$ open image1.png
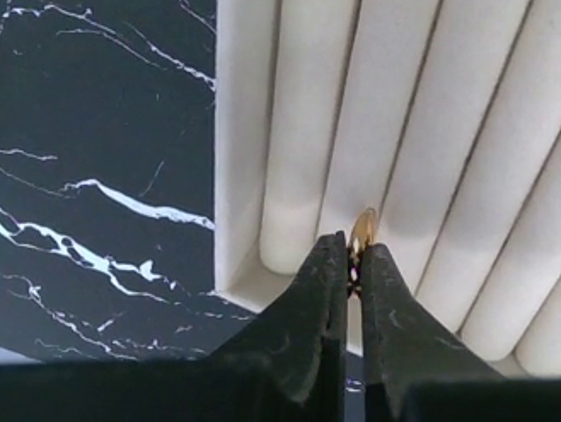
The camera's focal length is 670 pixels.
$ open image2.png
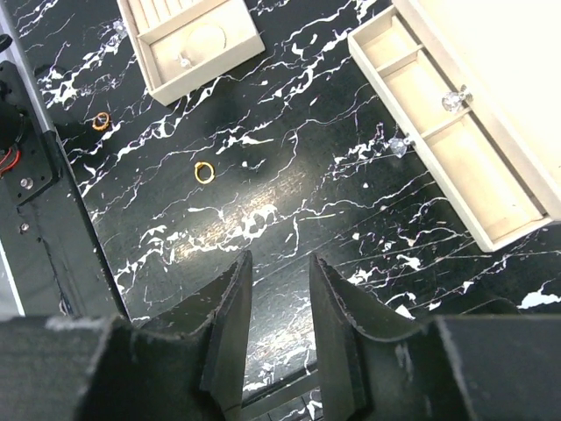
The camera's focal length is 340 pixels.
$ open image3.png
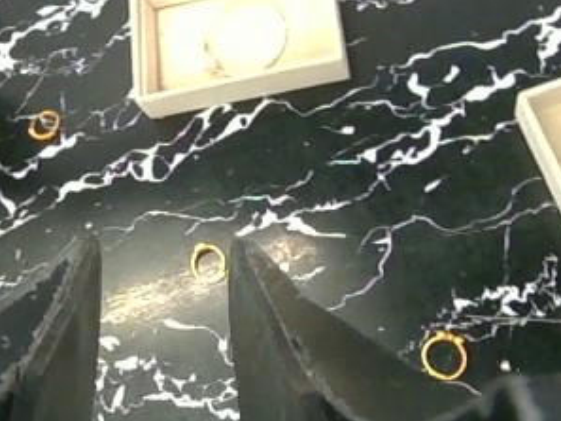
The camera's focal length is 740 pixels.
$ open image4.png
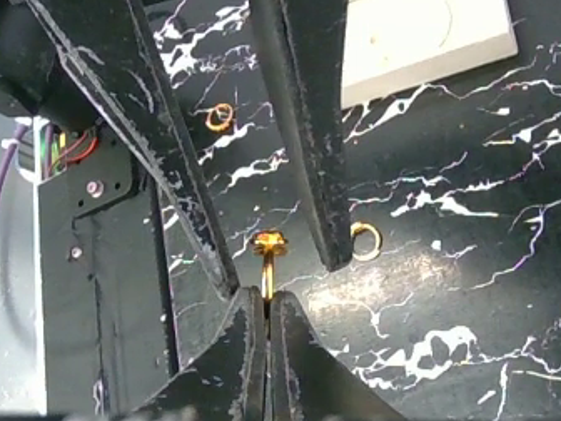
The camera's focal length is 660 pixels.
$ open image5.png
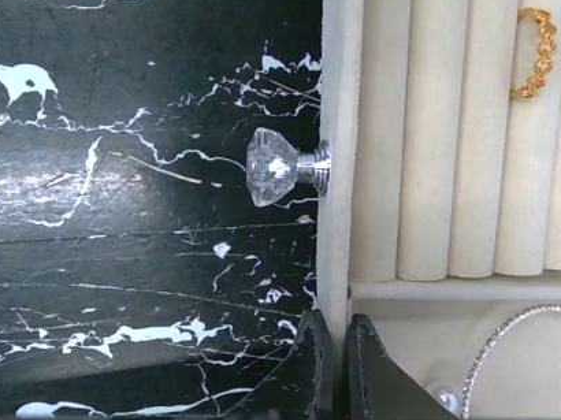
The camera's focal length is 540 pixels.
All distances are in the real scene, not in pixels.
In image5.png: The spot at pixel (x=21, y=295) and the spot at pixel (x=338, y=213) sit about 150 millimetres from each other.
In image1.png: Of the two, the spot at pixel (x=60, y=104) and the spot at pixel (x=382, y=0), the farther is the spot at pixel (x=60, y=104).
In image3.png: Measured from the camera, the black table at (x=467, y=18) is 456 millimetres away.
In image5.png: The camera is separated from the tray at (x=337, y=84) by 124 millimetres.
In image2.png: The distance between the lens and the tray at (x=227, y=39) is 381 millimetres.
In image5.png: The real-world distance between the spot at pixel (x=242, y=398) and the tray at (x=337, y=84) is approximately 73 millimetres.
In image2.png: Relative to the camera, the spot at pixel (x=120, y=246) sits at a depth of 390 millimetres.
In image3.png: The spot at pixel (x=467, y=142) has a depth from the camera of 436 millimetres.
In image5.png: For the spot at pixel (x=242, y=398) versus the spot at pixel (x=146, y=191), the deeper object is the spot at pixel (x=146, y=191).
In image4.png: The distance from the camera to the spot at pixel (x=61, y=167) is 572 millimetres.
